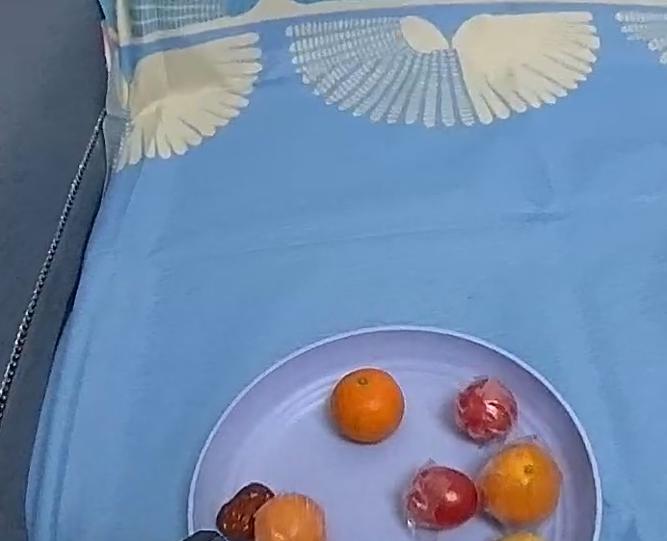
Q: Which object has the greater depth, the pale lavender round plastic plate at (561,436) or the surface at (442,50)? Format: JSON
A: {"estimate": "surface at (442,50)"}
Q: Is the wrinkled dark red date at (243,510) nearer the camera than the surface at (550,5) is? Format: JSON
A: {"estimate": true}
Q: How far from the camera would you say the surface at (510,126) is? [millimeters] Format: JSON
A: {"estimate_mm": 536}
